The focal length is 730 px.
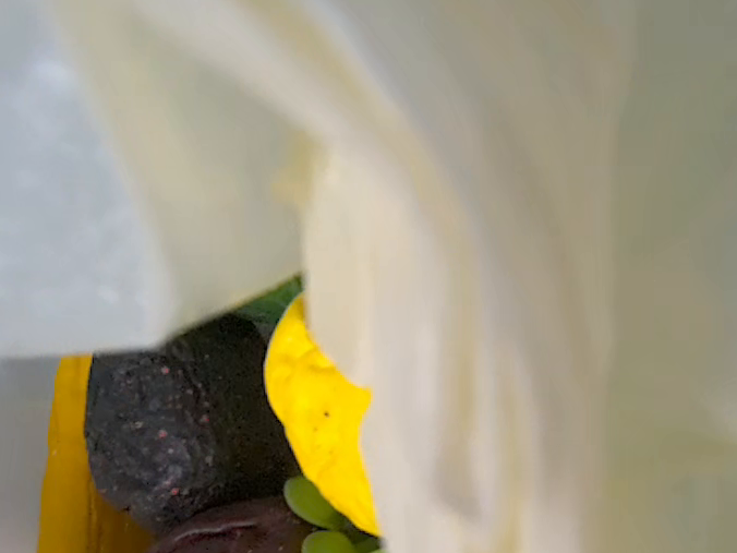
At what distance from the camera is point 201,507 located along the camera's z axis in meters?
0.199

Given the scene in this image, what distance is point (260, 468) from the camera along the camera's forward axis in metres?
0.203

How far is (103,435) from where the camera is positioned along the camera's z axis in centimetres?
21.3

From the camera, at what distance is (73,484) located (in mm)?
230

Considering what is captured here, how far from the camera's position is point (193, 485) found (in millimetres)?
200

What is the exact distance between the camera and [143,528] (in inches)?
8.70
